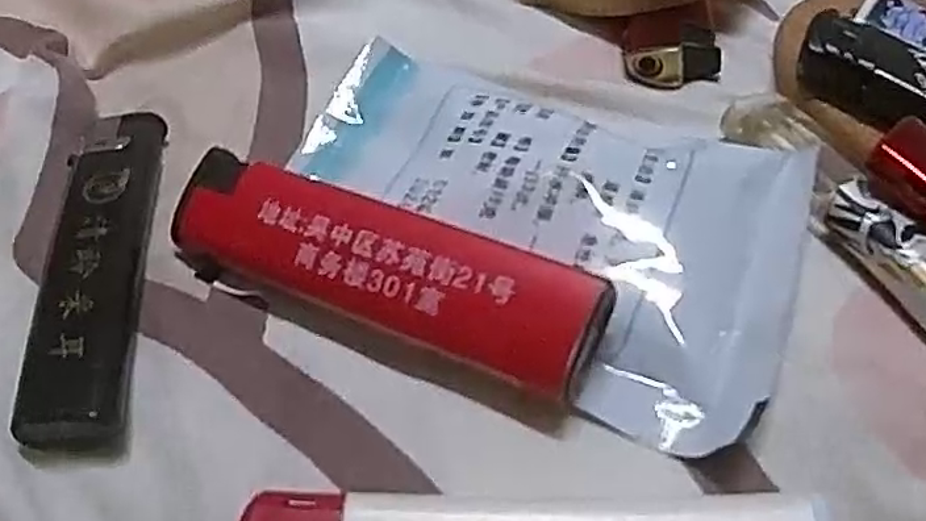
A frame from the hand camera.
> which direction does the plastic pouch at (617, 220) need to be dragged to reach the black lighter at (91, 299), right or left?
Left.
> Is a finger opening of 3.2 cm too small for the red lighter at (393, 286)? Write 1 for yes and 0 for no.
0
> In the frame, is the red lighter at (393, 286) to the right or to the left of the plastic pouch at (617, 220)?
Left.
> Judging by the image, which way, down or up, should the plastic pouch at (617, 220) go to reach the black lighter at (91, 299)?
Down.
